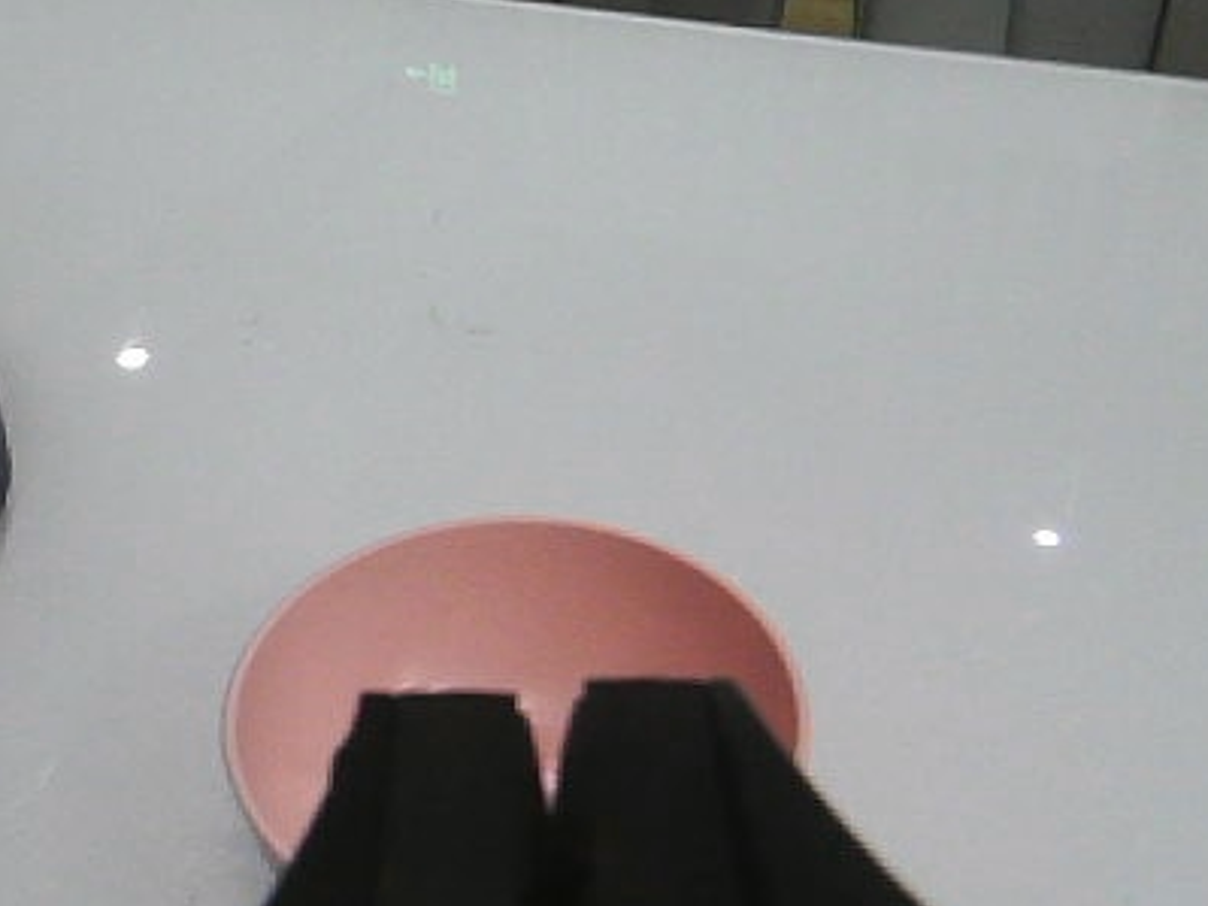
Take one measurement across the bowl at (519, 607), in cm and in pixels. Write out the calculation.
Physical size ≈ 13.3 cm
Edge pixels: (225, 719), (759, 612)
Size in pixels = √((759 - 225)² + (719 - 612)²) = 545 px
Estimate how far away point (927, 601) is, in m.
0.465
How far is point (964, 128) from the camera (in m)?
0.775
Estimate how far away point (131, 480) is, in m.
0.517
